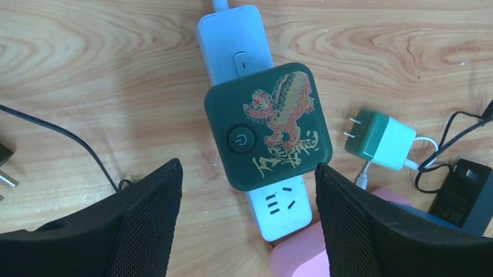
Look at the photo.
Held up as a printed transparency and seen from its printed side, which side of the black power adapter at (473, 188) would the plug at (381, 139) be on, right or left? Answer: Left.
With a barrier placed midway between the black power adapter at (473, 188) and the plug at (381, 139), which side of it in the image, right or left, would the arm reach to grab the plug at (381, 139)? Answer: Left.
